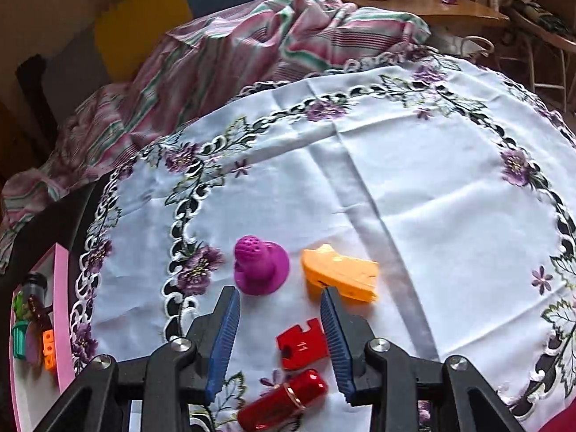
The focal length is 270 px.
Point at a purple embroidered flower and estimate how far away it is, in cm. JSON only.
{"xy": [193, 279], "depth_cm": 27.5}
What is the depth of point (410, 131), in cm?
31.0
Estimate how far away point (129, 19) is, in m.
0.64
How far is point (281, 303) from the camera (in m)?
0.24
